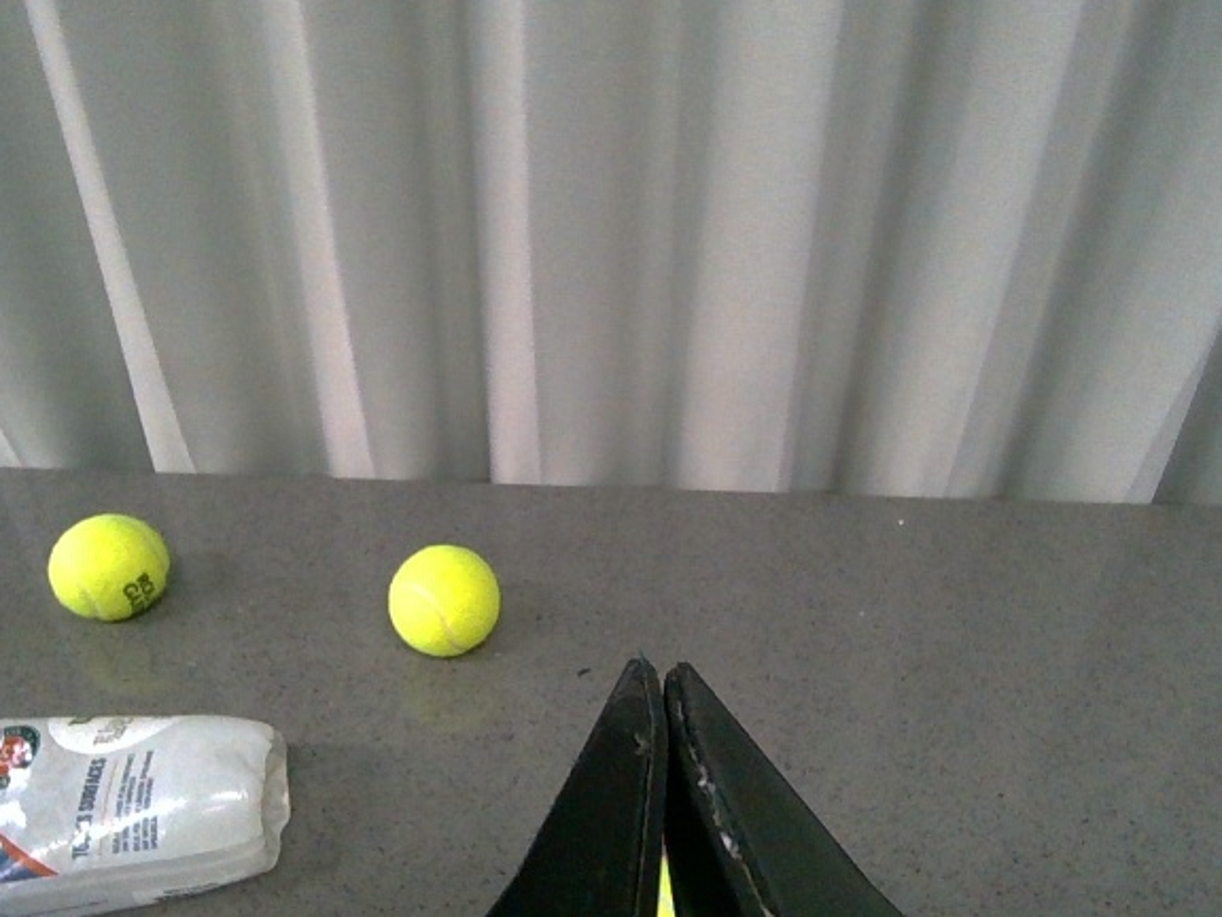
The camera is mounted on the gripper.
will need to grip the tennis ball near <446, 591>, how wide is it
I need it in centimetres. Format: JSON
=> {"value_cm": 6.8}
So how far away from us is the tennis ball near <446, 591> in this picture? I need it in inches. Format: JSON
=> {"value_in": 20.0}
